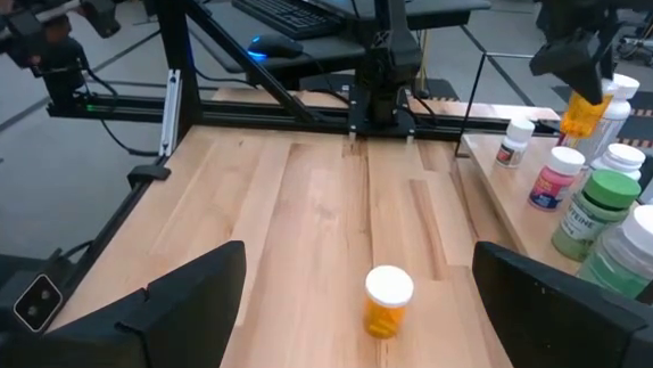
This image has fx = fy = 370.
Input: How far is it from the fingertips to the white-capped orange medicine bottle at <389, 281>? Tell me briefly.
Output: Close to 258 millimeters.
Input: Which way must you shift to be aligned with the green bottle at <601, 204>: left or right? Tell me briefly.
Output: It's right for the green bottle at <601, 204>.
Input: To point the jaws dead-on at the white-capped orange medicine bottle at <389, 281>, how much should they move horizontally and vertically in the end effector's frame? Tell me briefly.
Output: Move 46 millimeters right and 149 millimeters down.
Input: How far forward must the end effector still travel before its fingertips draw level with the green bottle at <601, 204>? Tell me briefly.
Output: About 249 millimeters along the axis.
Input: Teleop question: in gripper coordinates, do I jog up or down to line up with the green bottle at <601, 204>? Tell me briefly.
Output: Move the gripper down.
